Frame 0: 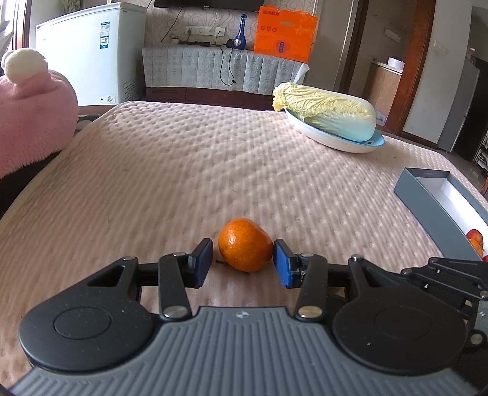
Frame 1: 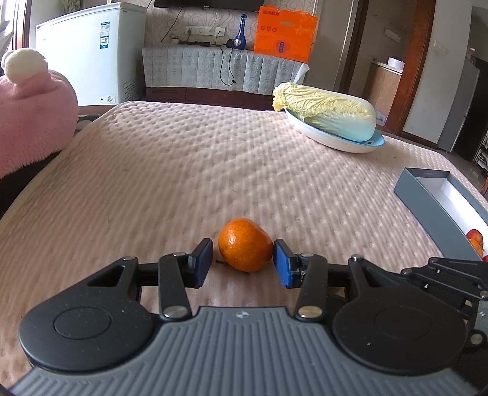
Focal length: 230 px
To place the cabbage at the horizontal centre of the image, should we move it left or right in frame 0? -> left
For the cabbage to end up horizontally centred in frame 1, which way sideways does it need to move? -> left
